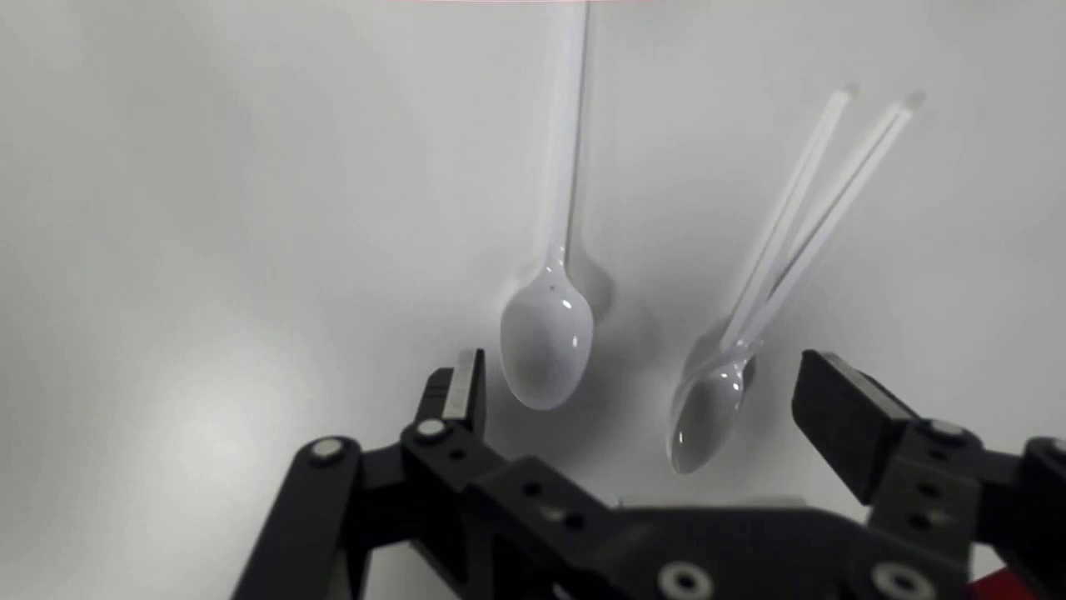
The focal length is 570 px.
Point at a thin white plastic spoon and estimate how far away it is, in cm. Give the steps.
Location: (786, 226)
Endpoints: (734, 343), (843, 86)
Size in pixels = √((843 − 734)² + (343 − 86)²) = 279 px
Physical size ≈ 10.3 cm
Depth = focal length × physical size / size in pixels = 570 × 10.3 / 279 = 21.0 cm
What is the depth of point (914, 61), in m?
0.187
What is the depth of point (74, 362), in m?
0.230
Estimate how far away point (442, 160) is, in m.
0.195
